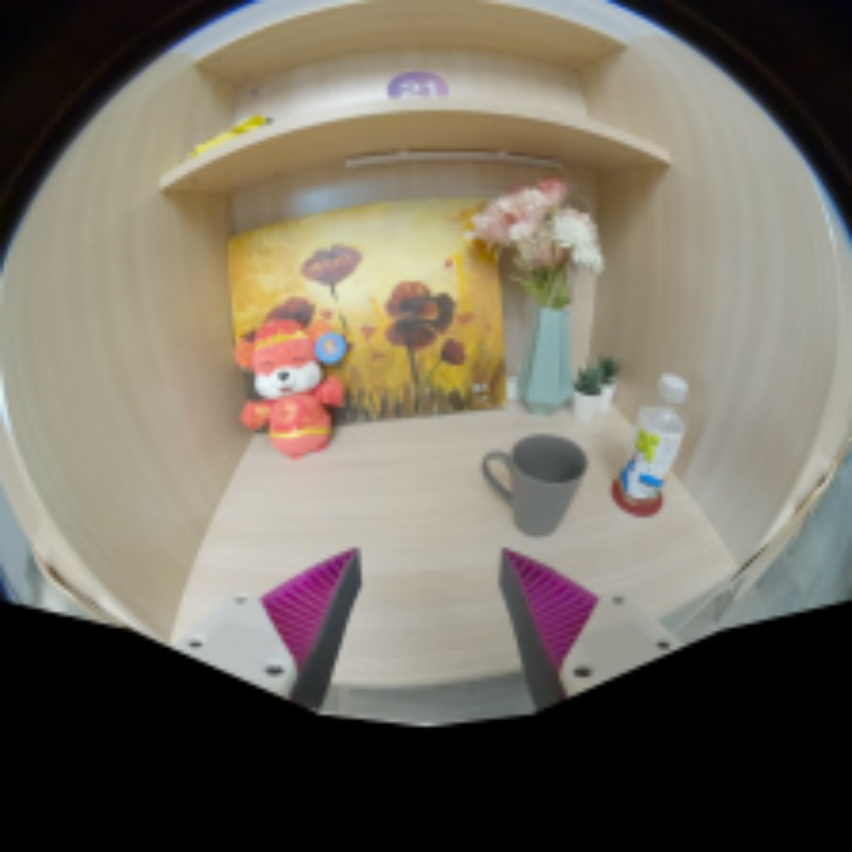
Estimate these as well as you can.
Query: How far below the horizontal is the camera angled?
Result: About 33 deg.
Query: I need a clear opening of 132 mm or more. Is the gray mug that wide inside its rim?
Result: No.
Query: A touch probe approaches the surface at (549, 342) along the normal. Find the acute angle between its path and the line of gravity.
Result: About 82 deg.
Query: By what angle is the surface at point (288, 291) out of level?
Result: About 77 deg.
